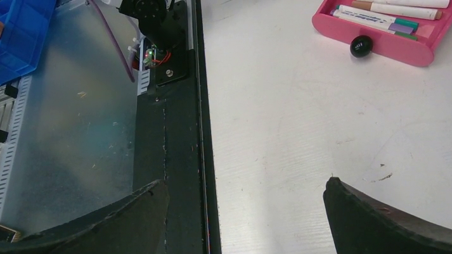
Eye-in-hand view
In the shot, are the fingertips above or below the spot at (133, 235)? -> Above.
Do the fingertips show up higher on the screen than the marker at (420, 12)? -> No.
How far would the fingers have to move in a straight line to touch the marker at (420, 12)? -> 0.390 metres.
